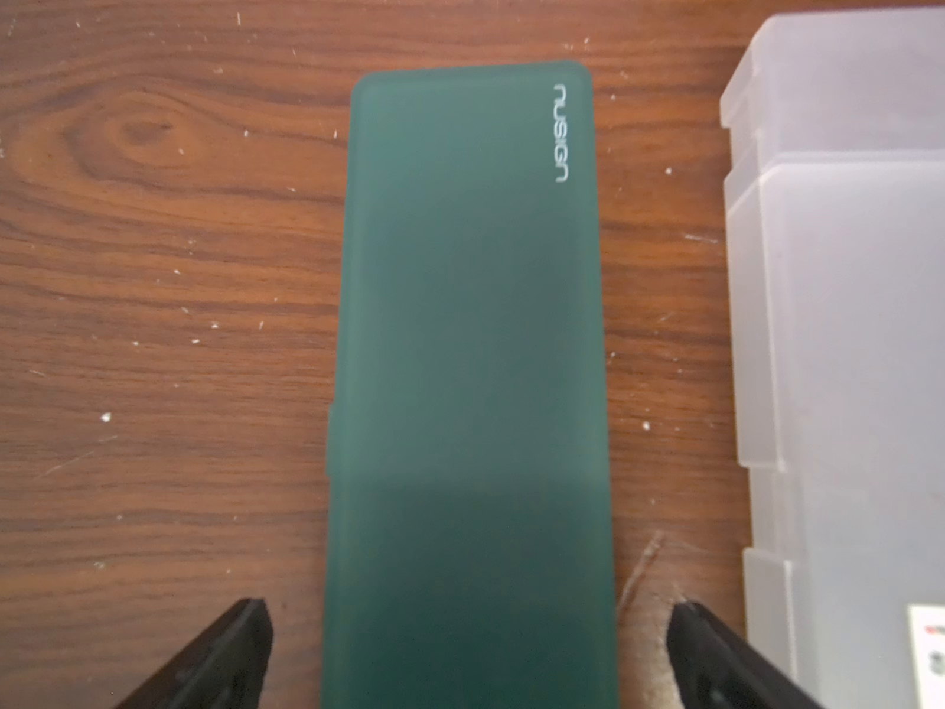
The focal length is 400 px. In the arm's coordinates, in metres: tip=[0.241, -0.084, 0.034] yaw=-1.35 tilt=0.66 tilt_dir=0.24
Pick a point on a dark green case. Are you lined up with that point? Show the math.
Dark green case: pixel (498, 244)
Spot straight below the gripper: (474, 576)
Error right in the picture ≈ 0.008 m
Error up in the picture ≈ 0.084 m
Picture right, in the arm's axes = (cos(yaw), sin(yaw)) = (cos(-1.35), sin(-1.35)) = (0.219, -0.976)
Picture up, in the arm's axes = (-sin(yaw), cos(yaw)) = (0.976, 0.219)
Move = error right × picture right + error up × picture up = 0.008 × (0.219, -0.976) + 0.084 × (0.976, 0.219) = (0.084, 0.011) m
New position = tip + move = (0.241, -0.084) + (0.084, 0.011) = (0.325, -0.073) m
Length of the move = √(0.084² + 0.011²) = 0.085 m
Lined up (within 0.02 m)? 0.085 ≥ 0.02, so no
